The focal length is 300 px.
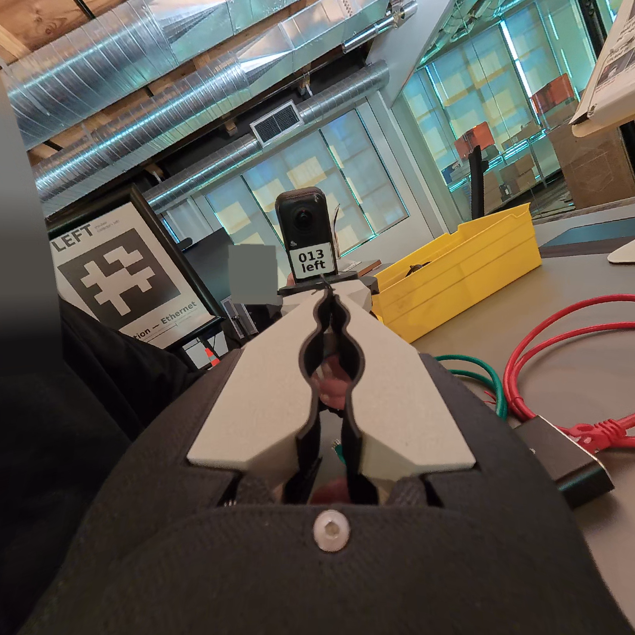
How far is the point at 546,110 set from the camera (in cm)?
449.8

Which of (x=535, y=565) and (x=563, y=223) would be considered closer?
(x=535, y=565)

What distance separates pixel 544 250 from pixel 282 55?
354.4cm

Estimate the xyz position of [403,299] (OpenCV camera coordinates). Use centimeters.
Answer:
(13.6, -2.8, 46.9)

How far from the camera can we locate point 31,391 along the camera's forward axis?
25.6 cm

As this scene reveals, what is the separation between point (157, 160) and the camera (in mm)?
4181

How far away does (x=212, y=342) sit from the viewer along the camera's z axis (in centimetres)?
416.9

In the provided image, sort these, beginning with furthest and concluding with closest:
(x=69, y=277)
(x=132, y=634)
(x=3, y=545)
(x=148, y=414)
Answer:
(x=69, y=277)
(x=148, y=414)
(x=3, y=545)
(x=132, y=634)

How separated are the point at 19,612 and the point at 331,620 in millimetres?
256

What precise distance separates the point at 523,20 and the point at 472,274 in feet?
22.087

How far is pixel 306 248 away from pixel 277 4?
336.0cm

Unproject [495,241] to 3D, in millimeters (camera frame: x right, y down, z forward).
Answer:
(281, -120, 464)

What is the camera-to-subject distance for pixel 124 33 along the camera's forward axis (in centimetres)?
218.8

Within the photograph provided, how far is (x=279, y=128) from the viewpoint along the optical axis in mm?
4295

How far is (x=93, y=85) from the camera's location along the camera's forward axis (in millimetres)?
2350

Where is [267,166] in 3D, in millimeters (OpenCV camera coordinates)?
(-818, -2493, 5093)

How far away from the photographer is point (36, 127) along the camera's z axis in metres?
2.416

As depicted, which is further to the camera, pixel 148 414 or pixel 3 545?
pixel 148 414

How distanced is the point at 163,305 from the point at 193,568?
64.5 centimetres

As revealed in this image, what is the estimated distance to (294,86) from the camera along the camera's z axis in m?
4.385

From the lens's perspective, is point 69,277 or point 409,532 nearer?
point 409,532

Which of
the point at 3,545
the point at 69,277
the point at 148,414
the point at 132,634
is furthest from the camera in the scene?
the point at 69,277

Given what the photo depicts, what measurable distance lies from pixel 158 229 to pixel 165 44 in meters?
2.655
